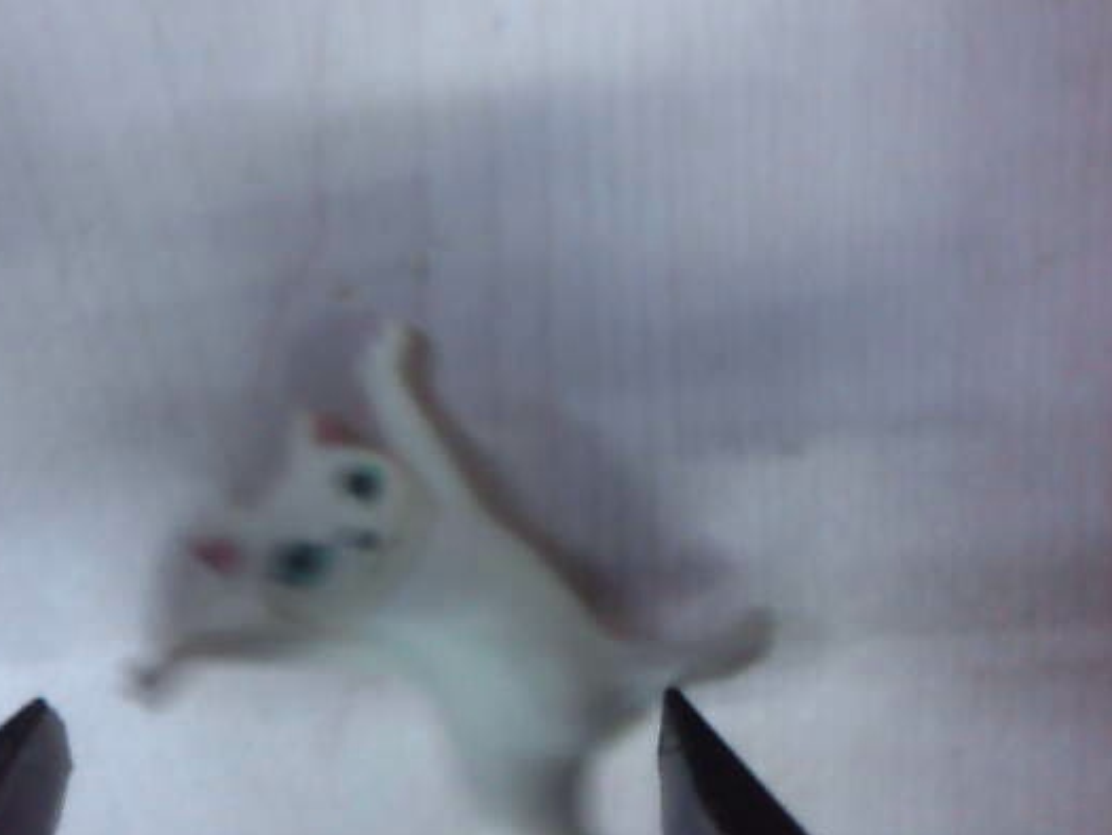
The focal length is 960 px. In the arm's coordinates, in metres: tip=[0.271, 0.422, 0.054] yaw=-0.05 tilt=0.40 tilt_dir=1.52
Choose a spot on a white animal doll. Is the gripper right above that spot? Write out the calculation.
White animal doll: pixel (445, 609)
Going straight down, the gripper lands at: (382, 625)
Gap right in the image ≈ 0.008 m
Gap up in the image ≈ 0.002 m
Image right, in the arm's axes = (cos(yaw), sin(yaw)) = (cos(-0.05), sin(-0.05)) = (0.999, -0.050)
Image up, in the arm's axes = (-sin(yaw), cos(yaw)) = (0.050, 0.999)
Move = gap right × image right + gap up × image up = 0.008 × (0.999, -0.050) + 0.002 × (0.050, 0.999) = (0.008, 0.002) m
New position = tip + move = (0.271, 0.422) + (0.008, 0.002) = (0.279, 0.424) m
Length of the move = √(0.008² + 0.002²) = 0.008 m
Lined up (within 0.02 m)? 0.008 < 0.02, so yes
